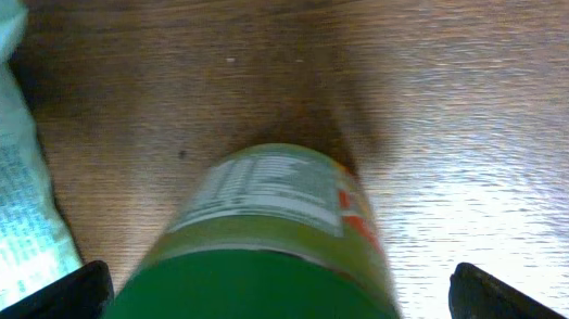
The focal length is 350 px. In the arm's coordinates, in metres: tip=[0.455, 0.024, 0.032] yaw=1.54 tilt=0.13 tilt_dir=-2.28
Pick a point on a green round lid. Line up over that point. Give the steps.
Green round lid: at (218, 300)
Where the gripper would land: (287, 211)
Offset right in the image ≈ -0.006 m
Offset up in the image ≈ 0.023 m (as if seen from straight overhead; perspective puts the point's pixel below the landing spot)
Image right, in the arm's axes = (cos(yaw), sin(yaw)) = (cos(1.54), sin(1.54)) = (0.031, 1.000)
Image up, in the arm's axes = (-sin(yaw), cos(yaw)) = (-1.000, 0.031)
Move = offset right × image right + offset up × image up = -0.006 × (0.031, 1.000) + 0.023 × (-1.000, 0.031) = (-0.023, -0.005) m
Goal = tip + move = (0.455, 0.024) + (-0.023, -0.005) = (0.432, 0.019) m
Length of the move = √((-0.023)² + (-0.005)²) = 0.024 m
Lined up already (within 0.02 m)? 0.024 ≥ 0.02, so no
